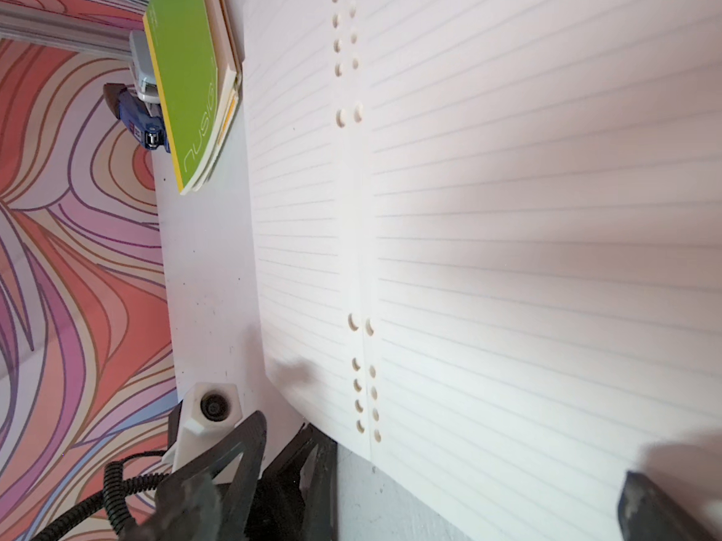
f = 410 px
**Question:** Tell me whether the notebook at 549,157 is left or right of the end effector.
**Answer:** right

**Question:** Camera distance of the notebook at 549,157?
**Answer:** 113 millimetres

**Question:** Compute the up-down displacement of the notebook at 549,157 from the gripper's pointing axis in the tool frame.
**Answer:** up by 62 millimetres

